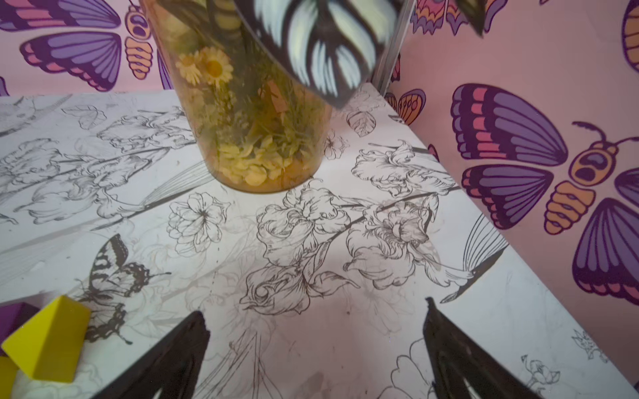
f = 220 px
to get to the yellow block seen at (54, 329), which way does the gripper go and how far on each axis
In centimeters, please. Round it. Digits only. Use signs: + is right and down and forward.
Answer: (-15, 4, 2)
